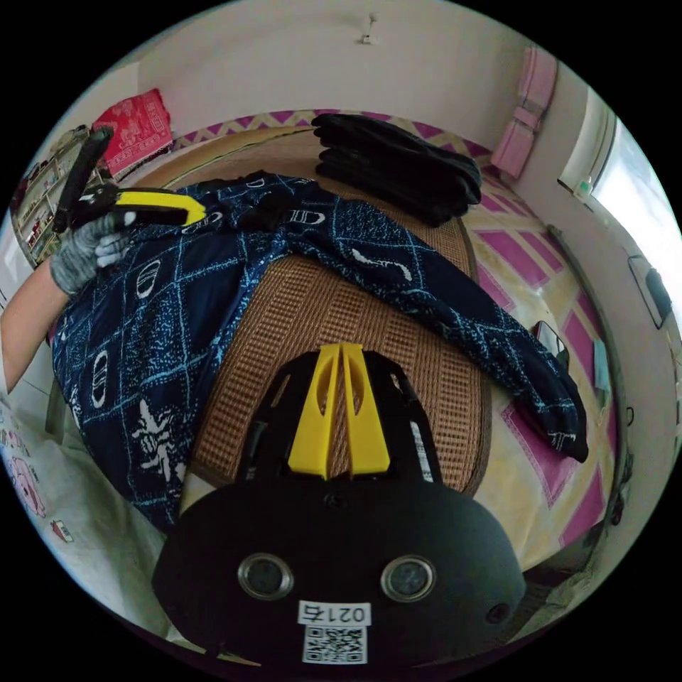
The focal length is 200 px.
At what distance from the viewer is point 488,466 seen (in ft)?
0.685

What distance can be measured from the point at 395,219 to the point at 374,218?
78mm

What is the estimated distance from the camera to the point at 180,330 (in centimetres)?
24.3

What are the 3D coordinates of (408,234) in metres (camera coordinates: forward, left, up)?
(0.359, -0.134, 0.229)

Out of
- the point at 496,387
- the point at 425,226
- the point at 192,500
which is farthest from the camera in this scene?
the point at 425,226

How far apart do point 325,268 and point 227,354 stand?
0.682 feet

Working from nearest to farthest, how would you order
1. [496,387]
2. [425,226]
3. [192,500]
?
[192,500], [496,387], [425,226]

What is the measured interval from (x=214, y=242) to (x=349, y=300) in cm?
30.5

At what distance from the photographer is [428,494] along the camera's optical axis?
44 mm

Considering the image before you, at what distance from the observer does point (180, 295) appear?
10.16 inches

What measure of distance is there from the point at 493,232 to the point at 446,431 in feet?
2.216

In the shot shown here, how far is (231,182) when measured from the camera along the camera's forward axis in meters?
0.465

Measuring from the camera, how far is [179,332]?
0.791ft

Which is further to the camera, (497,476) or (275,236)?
(275,236)

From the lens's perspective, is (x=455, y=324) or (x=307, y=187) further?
(x=307, y=187)

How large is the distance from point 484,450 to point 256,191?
733 millimetres

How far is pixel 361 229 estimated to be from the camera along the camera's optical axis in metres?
0.361

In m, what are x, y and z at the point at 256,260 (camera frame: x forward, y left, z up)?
(0.292, 0.141, 0.142)

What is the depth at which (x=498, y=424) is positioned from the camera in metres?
0.236

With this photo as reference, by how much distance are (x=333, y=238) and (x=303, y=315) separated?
0.494 ft

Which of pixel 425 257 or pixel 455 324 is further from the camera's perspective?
pixel 425 257

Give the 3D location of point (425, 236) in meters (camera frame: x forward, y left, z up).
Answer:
(0.395, -0.191, 0.251)

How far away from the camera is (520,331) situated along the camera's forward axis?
0.945 feet
